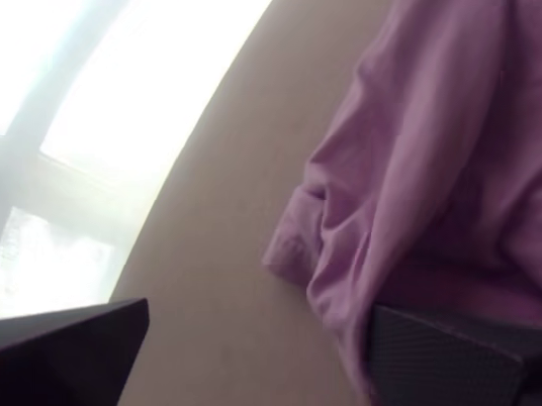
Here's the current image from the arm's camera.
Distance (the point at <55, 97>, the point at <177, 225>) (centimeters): 28.6
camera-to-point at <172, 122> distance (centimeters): 49.9
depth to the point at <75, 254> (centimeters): 45.1
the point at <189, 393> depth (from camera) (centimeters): 22.0
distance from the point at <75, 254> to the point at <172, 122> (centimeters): 24.4
